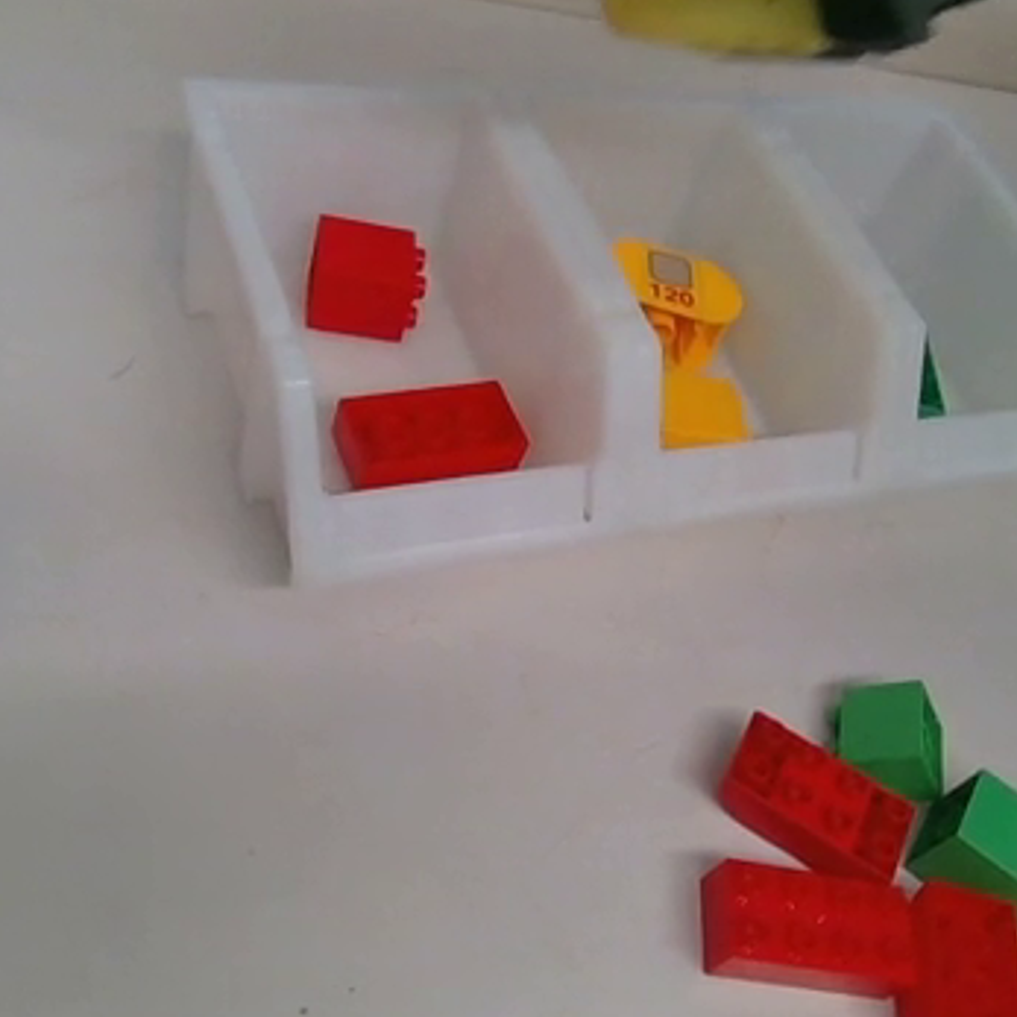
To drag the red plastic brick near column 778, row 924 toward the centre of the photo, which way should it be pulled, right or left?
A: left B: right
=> A: left
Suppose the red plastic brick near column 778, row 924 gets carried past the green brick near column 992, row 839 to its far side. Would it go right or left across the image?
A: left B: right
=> B: right
